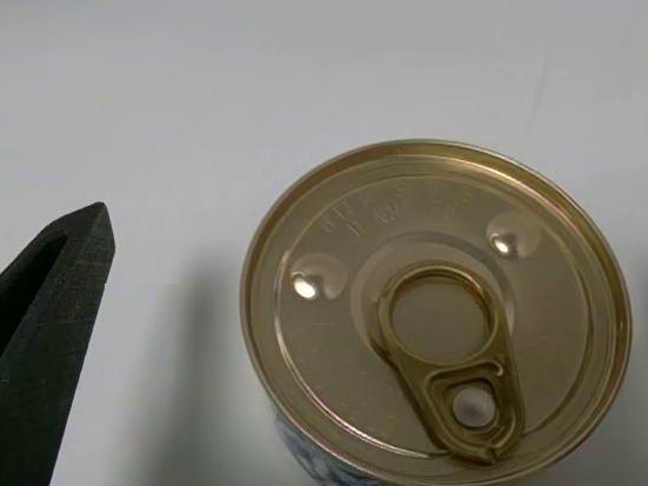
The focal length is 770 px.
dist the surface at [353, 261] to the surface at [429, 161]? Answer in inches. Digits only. 1
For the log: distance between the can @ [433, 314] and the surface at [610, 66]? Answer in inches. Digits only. 5
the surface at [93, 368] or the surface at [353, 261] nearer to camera surface at [353, 261]
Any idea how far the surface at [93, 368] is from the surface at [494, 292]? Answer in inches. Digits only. 3
